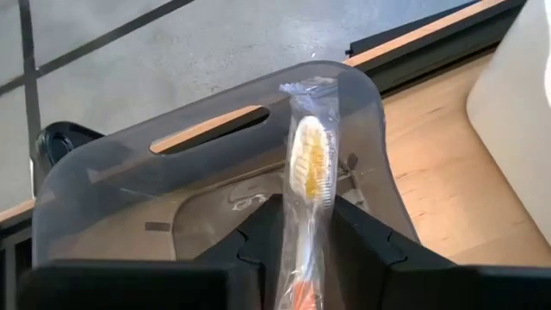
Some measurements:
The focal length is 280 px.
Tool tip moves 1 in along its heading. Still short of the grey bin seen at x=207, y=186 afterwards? Yes.
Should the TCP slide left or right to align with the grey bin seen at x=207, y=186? Left.
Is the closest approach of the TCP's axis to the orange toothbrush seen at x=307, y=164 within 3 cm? Yes.
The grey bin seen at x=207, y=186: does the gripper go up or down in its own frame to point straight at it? Down.
